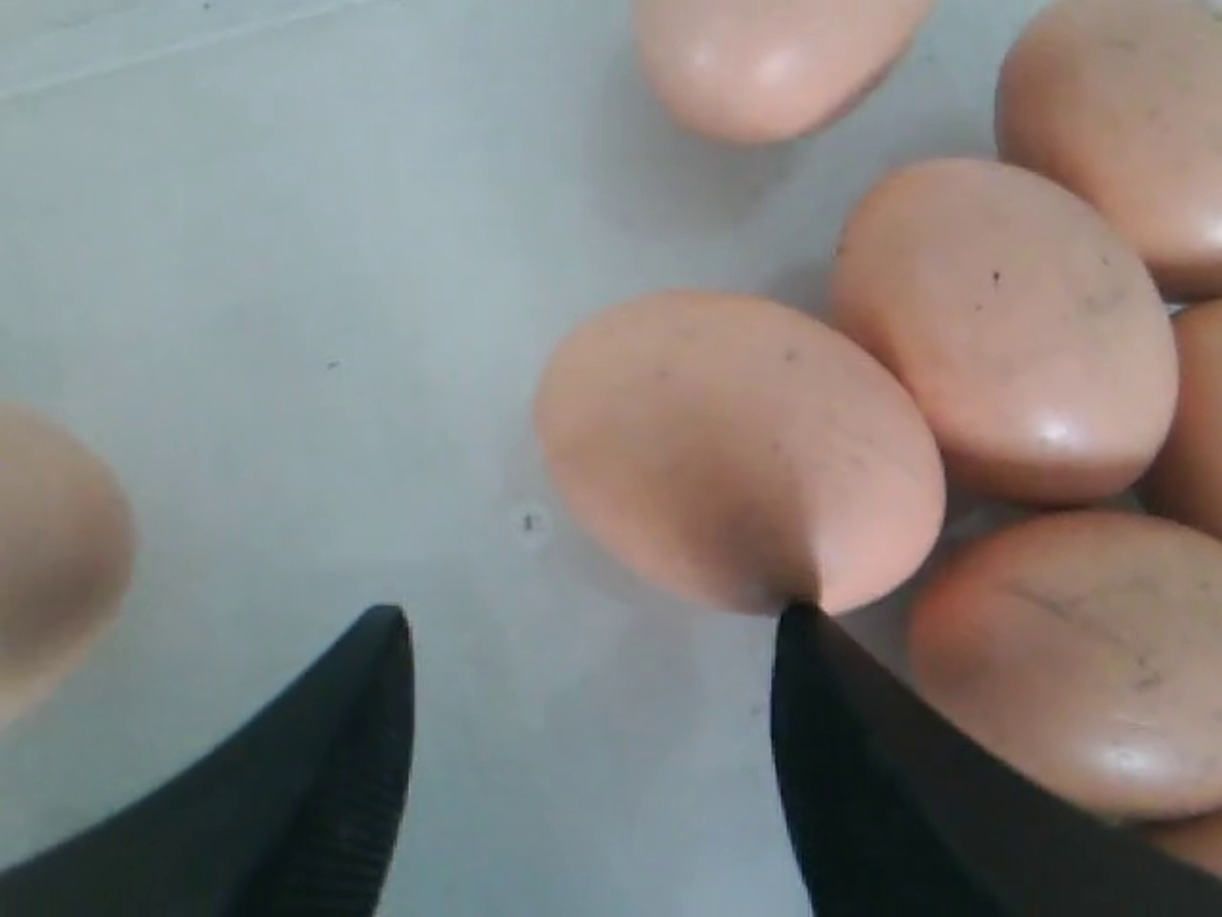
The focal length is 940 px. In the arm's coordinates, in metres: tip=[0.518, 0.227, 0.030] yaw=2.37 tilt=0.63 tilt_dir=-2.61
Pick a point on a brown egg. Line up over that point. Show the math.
Brown egg: pixel (736, 449)
Going straight down, the gripper lands at: (565, 668)
Offset right in the picture ≈ 0.014 m
Offset up in the picture ≈ 0.026 m
Picture right, in the arm's axes = (cos(yaw), sin(yaw)) = (cos(2.37), sin(2.37)) = (-0.717, 0.697)
Picture up, in the arm's axes = (-sin(yaw), cos(yaw)) = (-0.697, -0.717)
Move = offset right × picture right + offset up × picture up = 0.014 × (-0.717, 0.697) + 0.026 × (-0.697, -0.717) = (-0.028, -0.009) m
New position = tip + move = (0.518, 0.227) + (-0.028, -0.009) = (0.490, 0.218) m
Length of the move = √((-0.028)² + (-0.009)²) = 0.029 m
Already lined up (within 0.02 m)? 0.029 ≥ 0.02, so no
